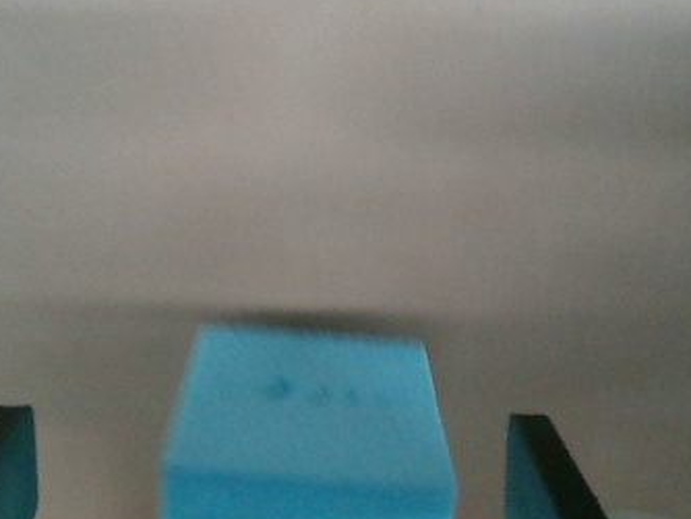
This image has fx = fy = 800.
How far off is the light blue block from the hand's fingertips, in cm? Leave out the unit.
1

